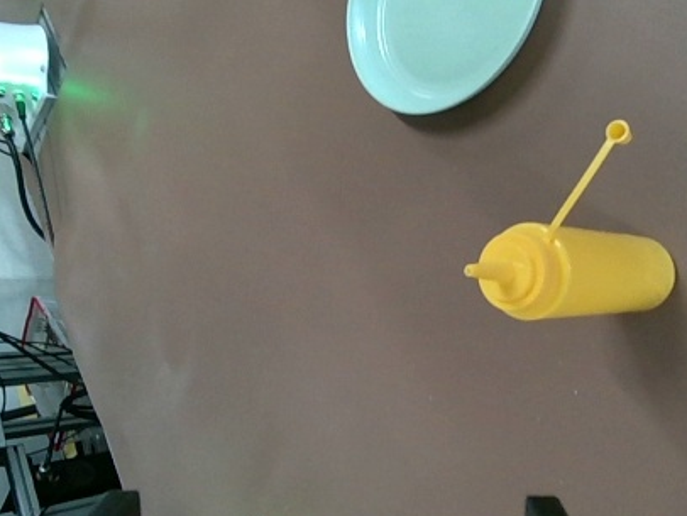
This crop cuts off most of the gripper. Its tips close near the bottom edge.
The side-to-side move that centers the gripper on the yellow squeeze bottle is 9 centimetres to the right.
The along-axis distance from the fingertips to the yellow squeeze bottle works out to 15 centimetres.
